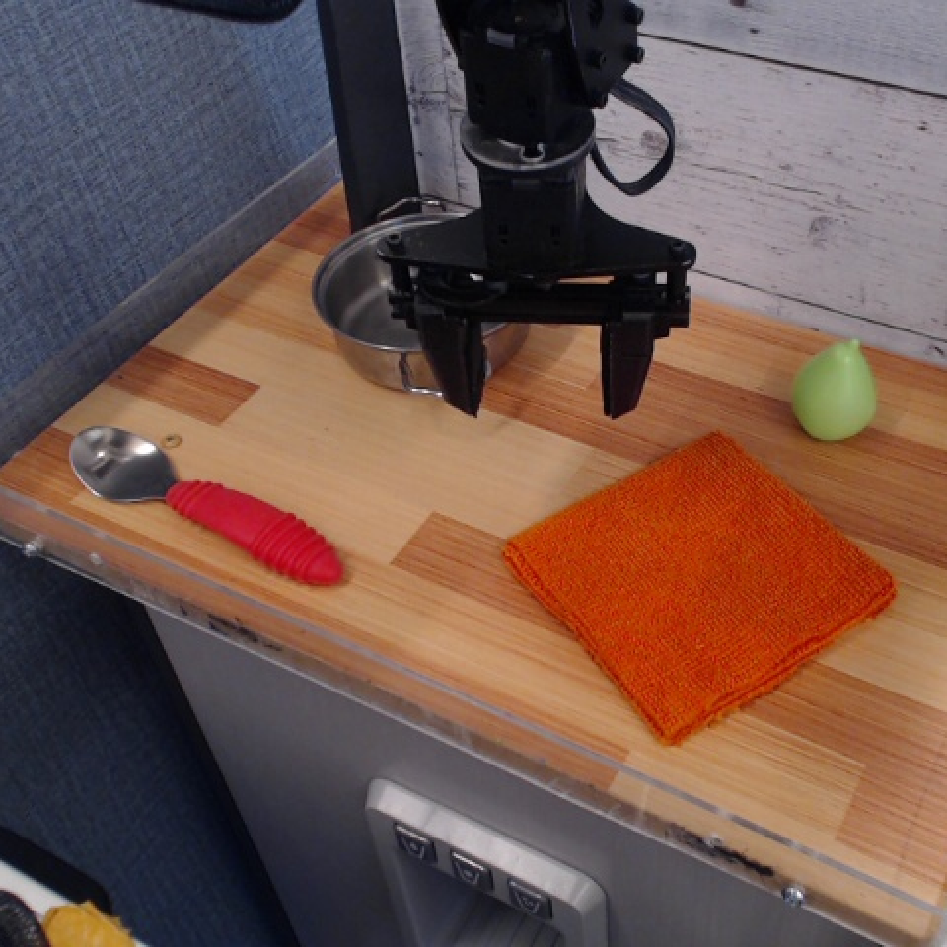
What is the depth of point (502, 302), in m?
0.395
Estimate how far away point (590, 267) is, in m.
0.377
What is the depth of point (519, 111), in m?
0.333
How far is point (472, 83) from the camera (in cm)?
33.3
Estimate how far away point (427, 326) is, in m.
0.393
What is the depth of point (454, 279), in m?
0.402
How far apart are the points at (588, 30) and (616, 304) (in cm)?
9.9
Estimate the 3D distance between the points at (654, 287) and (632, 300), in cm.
0.8
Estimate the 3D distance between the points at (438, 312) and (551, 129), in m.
0.080
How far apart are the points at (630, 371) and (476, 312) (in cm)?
5.5
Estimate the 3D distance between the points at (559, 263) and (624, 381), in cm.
5.2
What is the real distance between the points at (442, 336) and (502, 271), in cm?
3.4
